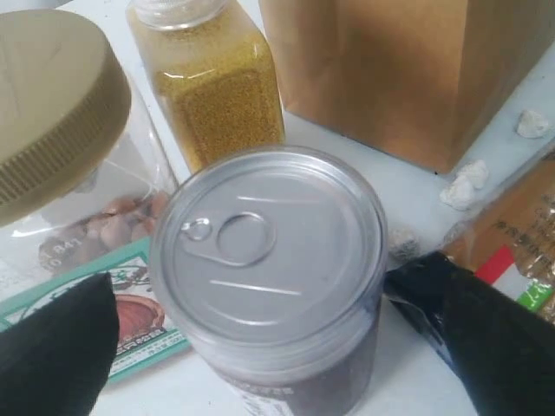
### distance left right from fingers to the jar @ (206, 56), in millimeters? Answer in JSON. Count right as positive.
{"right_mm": -31}

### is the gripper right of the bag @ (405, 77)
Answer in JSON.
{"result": false}

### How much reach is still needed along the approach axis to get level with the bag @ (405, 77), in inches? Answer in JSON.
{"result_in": 5.7}

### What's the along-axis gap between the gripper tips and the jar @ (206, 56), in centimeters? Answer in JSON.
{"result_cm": 8.9}

